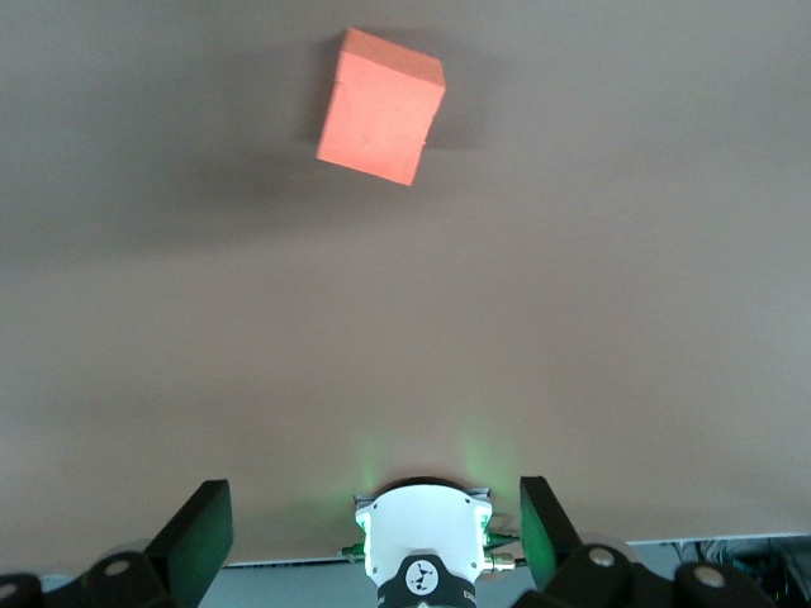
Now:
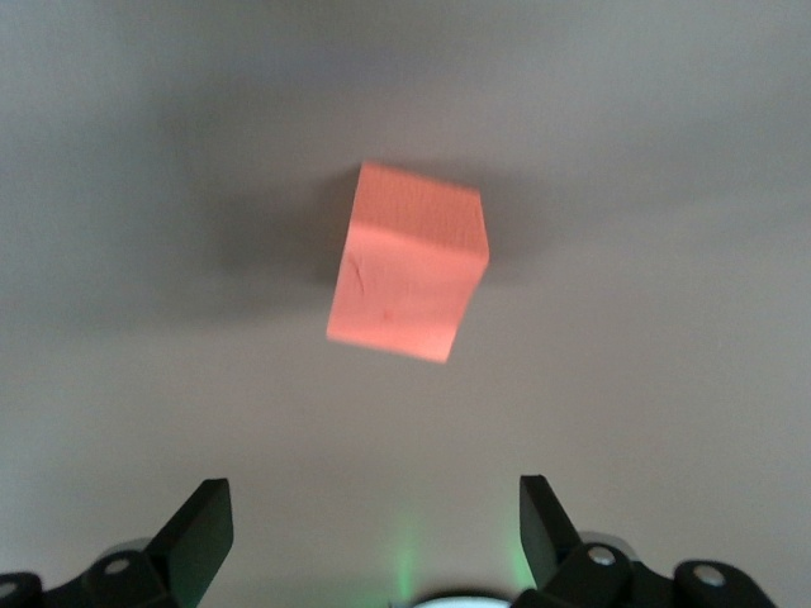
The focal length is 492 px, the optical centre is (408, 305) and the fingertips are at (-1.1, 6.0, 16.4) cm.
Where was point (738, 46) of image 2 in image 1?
out of view
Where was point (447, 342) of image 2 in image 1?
[413, 164]
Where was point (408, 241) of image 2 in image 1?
[384, 70]
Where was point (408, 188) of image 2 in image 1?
[385, 46]
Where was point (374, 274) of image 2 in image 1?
[357, 99]
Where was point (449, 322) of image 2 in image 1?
[414, 145]
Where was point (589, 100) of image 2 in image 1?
out of view
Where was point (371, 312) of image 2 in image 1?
[354, 136]
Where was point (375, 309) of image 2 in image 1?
[357, 133]
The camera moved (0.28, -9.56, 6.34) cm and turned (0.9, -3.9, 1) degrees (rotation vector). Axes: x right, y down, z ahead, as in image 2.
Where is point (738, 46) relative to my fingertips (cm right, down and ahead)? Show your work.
In image 1: out of view, so can't triangulate
Depth ≈ 19.8 cm
Right of the camera ≈ 13.4 cm
Down from the camera ≈ -10.6 cm
Offset = (right, down, depth) - fingertips = (13.4, -10.6, 19.8) - (-1.1, 6.0, 16.4) = (14.5, -16.6, 3.4) cm
Is that point where the fingertips would close? no
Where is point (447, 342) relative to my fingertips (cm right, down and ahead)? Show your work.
In image 1: (413, 164)
Lens distortion: small
Corrected for the turn = (413, 164) rotated by (-0.9, 3.9, -1) degrees = (444, 172)
Parallax in y = 172 - 342 = -170 px
Pixels from centre = 172 - 305 = -133 px
Depth = (focal length · move down - pixels from centre · move ahead) / parallax = (492 · (-9.56) - (-133) · 6.34) / (-170) = (-4703.52 - (-843.22)) / (-170) = -3860.3 / (-170) = 22.7 cm
Right of the camera = (x - centre x) · depth / focal length = (447 - 408) · 22.7 / 492 = 1.8 cm
Down from the camera = (y - centre y) · depth / focal length = (342 - 305) · 22.7 / 492 = 1.7 cm
Offset = (right, down, depth) - fingertips = (1.8, 1.7, 22.7) - (-1.1, 6.0, 16.4) = (2.9, -4.3, 6.3) cm
Is that point where the fingertips would close? no
